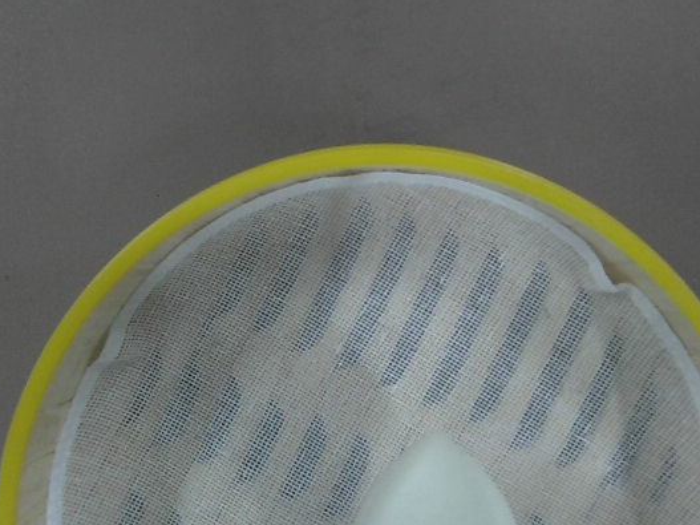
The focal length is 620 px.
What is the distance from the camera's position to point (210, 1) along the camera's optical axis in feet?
0.759

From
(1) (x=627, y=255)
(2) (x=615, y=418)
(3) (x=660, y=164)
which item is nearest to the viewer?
(1) (x=627, y=255)

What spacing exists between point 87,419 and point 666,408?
18.1 cm

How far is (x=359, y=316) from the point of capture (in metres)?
0.208

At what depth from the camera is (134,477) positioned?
20.3 cm

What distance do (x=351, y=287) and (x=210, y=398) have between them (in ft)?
0.200

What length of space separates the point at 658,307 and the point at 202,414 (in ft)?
0.487

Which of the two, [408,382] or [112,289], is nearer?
[112,289]

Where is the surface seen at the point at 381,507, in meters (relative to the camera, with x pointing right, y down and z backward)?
(0.009, 0.067, -0.168)

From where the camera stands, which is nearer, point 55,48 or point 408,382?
point 408,382

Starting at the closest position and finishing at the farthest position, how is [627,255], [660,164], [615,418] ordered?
[627,255], [615,418], [660,164]

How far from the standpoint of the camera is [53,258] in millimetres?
235

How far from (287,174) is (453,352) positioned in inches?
3.22

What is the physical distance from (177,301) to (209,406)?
0.125ft

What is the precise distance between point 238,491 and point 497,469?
0.087m

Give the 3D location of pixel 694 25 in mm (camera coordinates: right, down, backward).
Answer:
(121, -83, -217)

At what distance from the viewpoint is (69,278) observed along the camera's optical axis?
23.3cm

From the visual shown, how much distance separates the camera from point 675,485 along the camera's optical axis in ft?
0.612

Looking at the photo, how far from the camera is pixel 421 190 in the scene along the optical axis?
0.190 m

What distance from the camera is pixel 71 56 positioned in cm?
23.6

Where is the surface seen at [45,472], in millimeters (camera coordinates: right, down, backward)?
(-93, 64, -189)

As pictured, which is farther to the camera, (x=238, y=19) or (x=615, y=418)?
(x=238, y=19)

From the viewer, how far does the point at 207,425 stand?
20.9 centimetres
